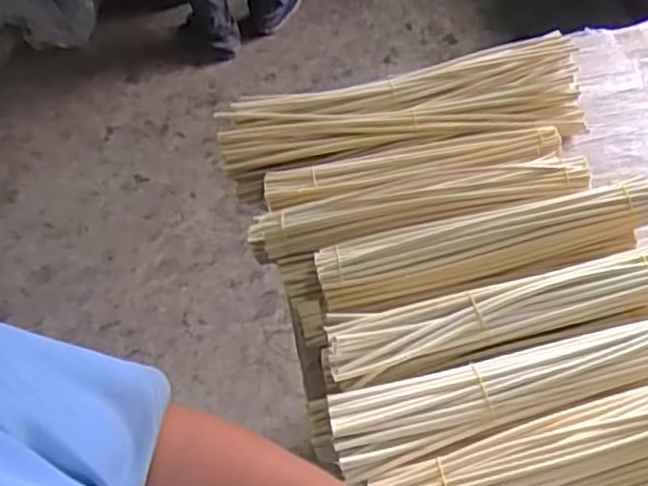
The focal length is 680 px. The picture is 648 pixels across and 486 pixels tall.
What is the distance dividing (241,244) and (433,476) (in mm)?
1513

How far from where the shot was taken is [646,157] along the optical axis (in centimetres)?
88.3

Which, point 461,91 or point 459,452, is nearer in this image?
point 459,452

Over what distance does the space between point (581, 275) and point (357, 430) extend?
283 millimetres

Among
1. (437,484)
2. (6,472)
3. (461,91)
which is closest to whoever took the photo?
(6,472)

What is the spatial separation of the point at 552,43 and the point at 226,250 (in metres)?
1.283

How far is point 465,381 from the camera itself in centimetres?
63.5

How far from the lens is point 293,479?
400 mm

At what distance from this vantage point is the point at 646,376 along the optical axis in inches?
24.42

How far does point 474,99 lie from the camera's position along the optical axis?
0.954 meters

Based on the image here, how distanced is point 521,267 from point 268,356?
3.696 ft

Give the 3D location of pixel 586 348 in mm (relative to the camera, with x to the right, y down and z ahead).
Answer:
(260, 105, 632)

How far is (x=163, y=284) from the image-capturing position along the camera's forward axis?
211.6 centimetres

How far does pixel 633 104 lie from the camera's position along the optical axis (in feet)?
3.072

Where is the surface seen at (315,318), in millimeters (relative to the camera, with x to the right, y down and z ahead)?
(-6, 86, 785)

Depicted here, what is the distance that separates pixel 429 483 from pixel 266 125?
577mm

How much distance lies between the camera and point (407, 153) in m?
0.931

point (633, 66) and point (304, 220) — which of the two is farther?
point (633, 66)

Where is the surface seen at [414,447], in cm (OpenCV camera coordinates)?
(8.5, 19.0, 61.7)

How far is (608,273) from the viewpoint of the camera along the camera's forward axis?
67.4 centimetres

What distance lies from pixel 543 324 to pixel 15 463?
51.9 centimetres

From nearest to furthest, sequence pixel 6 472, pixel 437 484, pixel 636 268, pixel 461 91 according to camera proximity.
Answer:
1. pixel 6 472
2. pixel 437 484
3. pixel 636 268
4. pixel 461 91

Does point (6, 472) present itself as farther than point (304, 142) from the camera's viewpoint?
No
